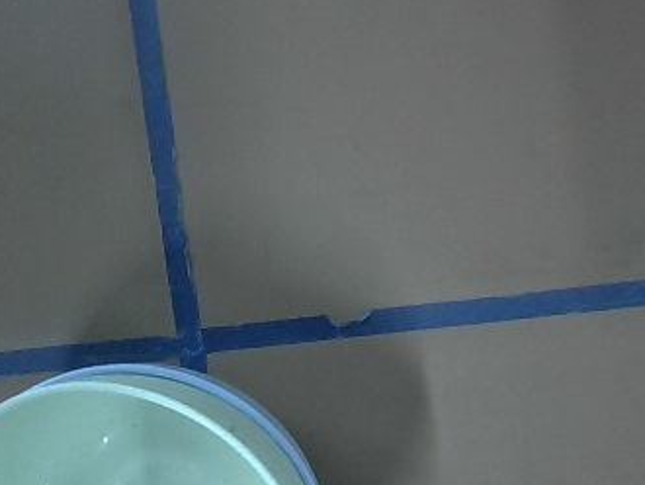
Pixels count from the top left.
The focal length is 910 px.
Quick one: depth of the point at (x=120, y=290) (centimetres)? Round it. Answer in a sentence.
The point at (x=120, y=290) has a depth from the camera of 39 cm.

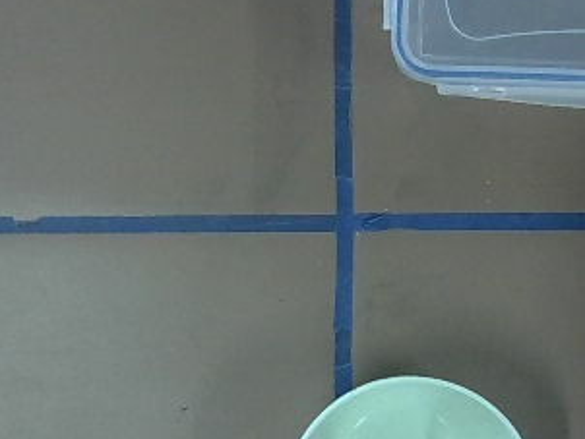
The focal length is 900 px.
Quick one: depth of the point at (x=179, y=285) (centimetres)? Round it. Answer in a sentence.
The point at (x=179, y=285) has a depth from the camera of 52 cm.

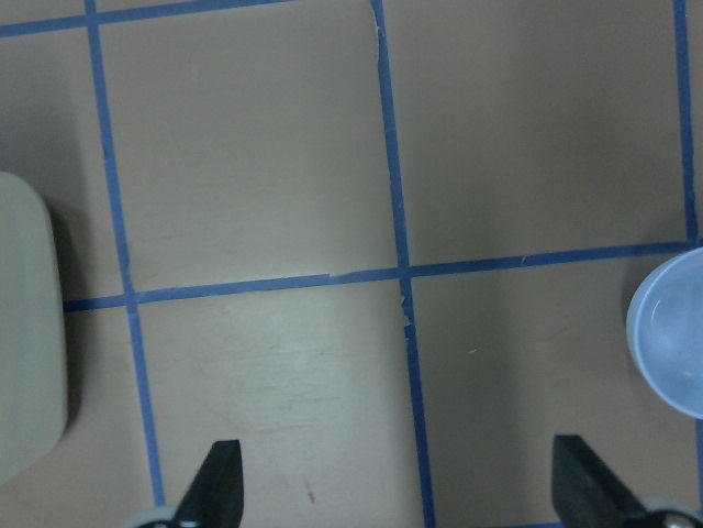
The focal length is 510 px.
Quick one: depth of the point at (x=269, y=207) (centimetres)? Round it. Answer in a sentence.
The point at (x=269, y=207) has a depth from the camera of 43 cm.

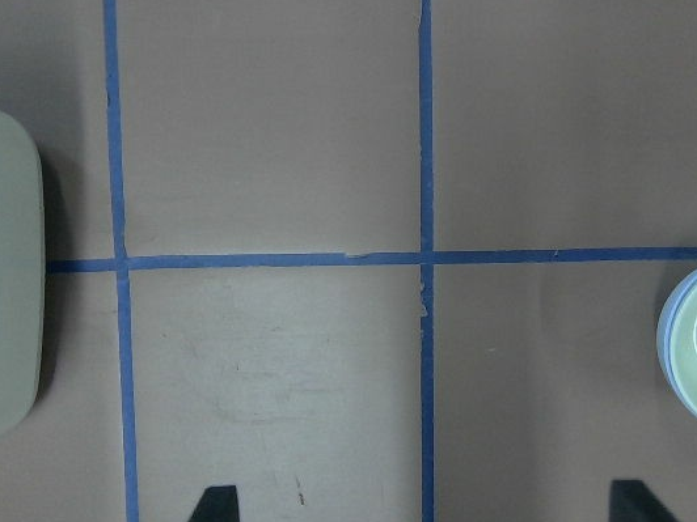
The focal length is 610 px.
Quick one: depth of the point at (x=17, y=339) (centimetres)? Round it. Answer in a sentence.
The point at (x=17, y=339) has a depth from the camera of 44 cm.

